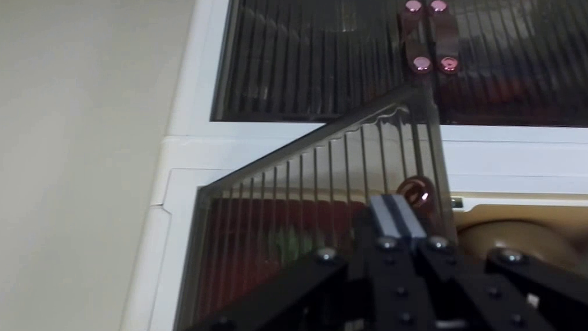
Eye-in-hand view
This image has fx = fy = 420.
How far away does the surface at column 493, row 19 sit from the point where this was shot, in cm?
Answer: 41.8
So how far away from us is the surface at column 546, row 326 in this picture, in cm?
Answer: 8.7
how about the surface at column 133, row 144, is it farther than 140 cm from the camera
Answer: Nope.
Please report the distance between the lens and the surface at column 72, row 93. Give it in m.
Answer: 0.714
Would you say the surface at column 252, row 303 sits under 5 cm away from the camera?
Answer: Nope.
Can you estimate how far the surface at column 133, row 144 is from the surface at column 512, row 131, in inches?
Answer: 20.8
